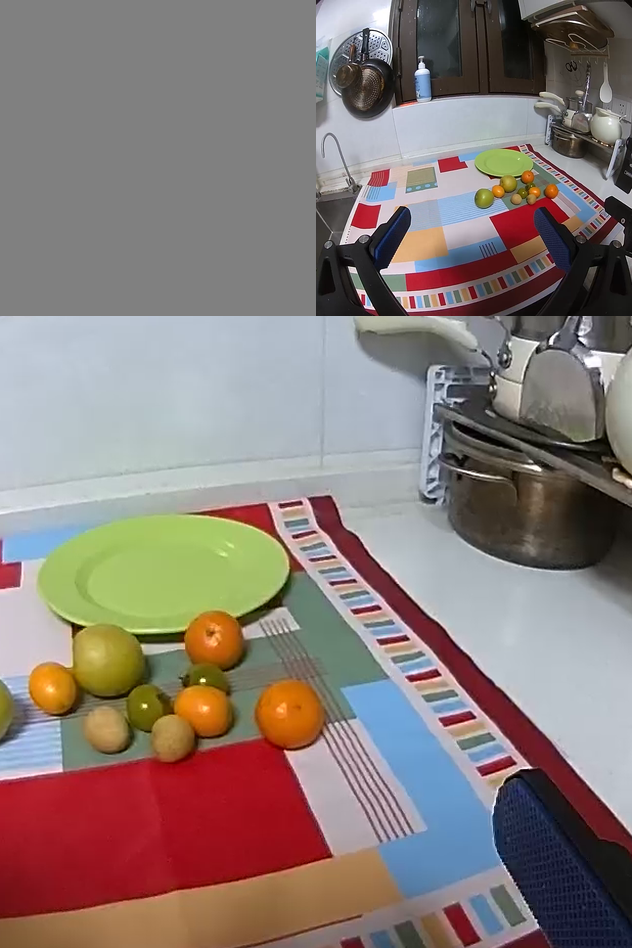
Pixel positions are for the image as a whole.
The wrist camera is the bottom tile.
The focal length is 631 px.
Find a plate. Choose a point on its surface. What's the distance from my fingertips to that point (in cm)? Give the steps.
Where the fingertips would meet: pixel (241, 756), depth ≈ 12.9 cm
Plate: pixel (165, 571), depth ≈ 57.5 cm
Ahead = object depth − fingertip depth = 57.5 − 12.9 = 44.6 cm
Right of the fingertips ≈ -6.6 cm
Down from the fingertips ≈ -4.6 cm
Distance = √(ahead² + right² + down²) = √(44.6² + (-6.6)² + (-4.6)²) = 45.3 cm
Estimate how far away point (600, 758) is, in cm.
34.8
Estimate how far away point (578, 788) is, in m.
0.326
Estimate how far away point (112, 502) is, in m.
0.646
